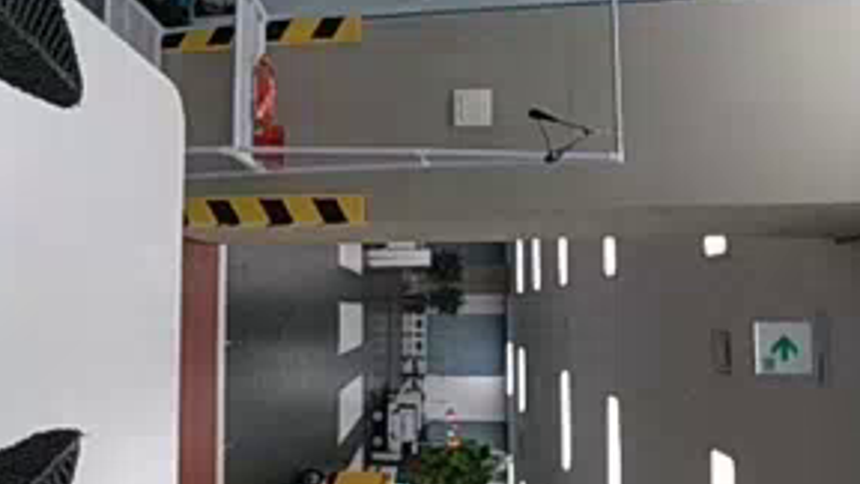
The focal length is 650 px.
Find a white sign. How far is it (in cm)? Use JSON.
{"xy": [783, 336], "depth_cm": 279.2}
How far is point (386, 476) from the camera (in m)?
4.515
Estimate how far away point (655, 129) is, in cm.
204.3
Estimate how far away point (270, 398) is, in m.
4.177
